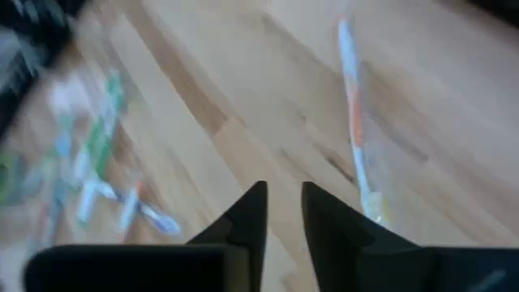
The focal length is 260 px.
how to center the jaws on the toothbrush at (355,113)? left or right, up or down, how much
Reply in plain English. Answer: In the plane perpendicular to the gripper's axis, the tool must move to align with the toothbrush at (355,113) by 6.7 centimetres to the right and 0.6 centimetres up.
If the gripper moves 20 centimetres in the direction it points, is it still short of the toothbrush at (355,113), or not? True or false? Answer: false
